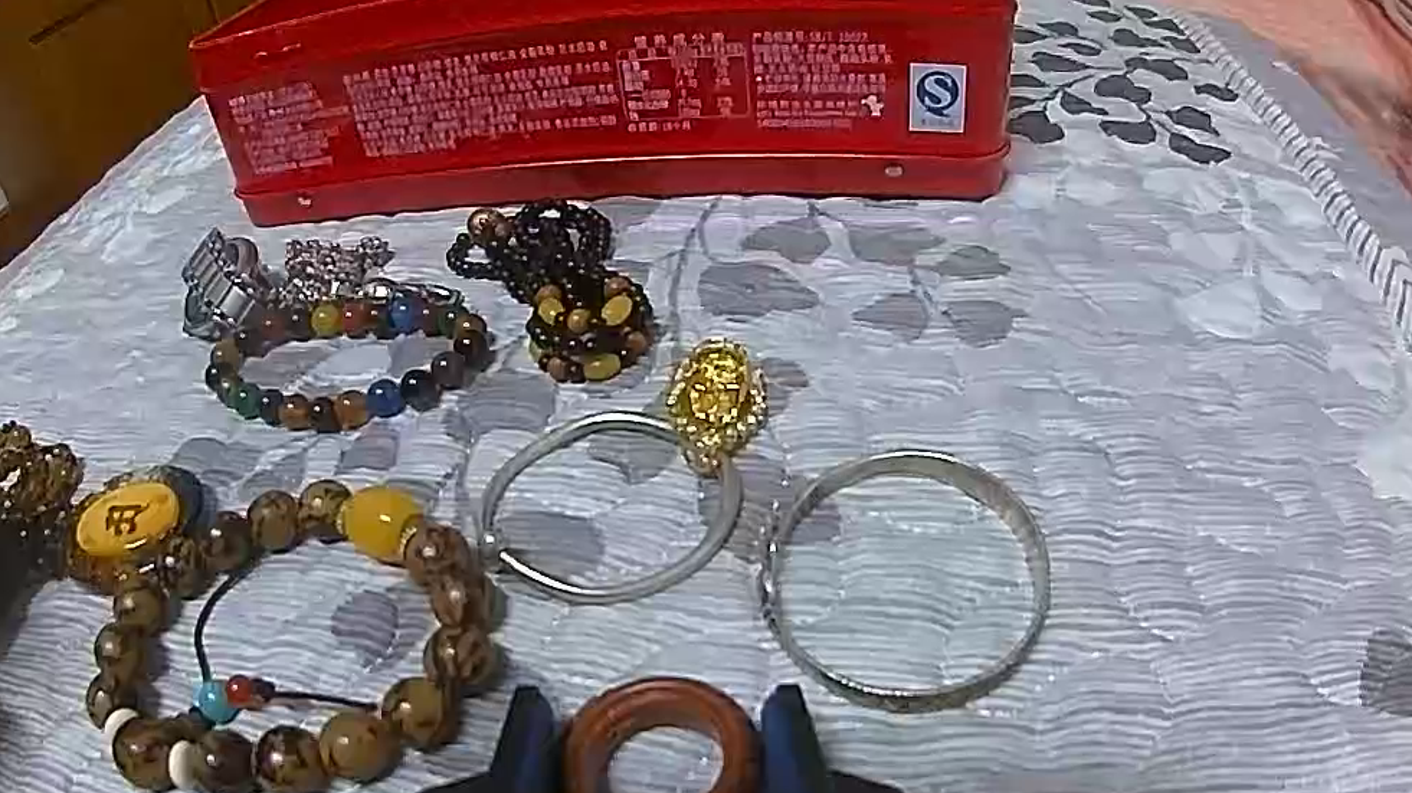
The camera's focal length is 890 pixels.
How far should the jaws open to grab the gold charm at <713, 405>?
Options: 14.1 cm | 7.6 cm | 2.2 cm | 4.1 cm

2.2 cm

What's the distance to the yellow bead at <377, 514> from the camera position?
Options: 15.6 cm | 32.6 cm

15.6 cm

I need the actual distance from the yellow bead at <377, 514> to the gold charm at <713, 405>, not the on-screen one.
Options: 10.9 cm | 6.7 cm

6.7 cm

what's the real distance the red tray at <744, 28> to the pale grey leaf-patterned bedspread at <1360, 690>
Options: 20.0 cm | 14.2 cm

20.0 cm

